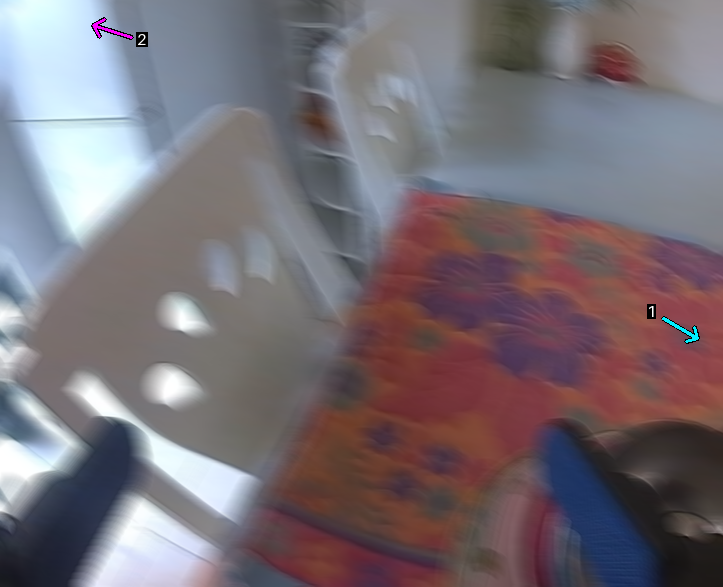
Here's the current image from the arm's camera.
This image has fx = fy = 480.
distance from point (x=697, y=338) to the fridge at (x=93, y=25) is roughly 105.2 centimeters
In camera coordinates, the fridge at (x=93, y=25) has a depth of 69.2 centimeters.
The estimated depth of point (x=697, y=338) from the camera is 39.4 centimeters.
